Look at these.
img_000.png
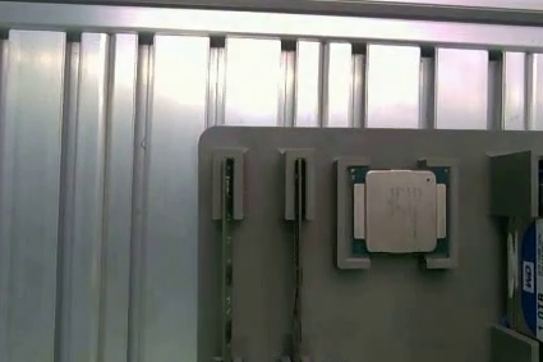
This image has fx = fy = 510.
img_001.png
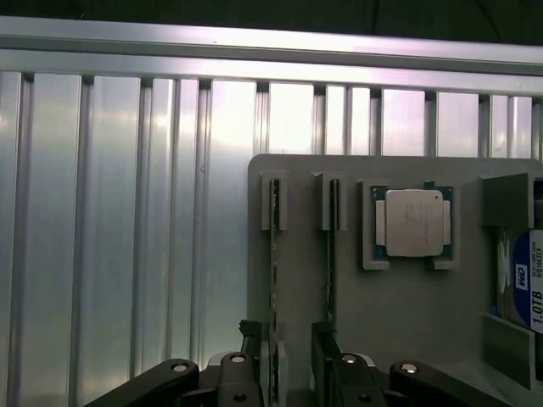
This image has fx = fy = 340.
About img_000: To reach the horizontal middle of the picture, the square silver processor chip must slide left.
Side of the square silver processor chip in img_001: right.
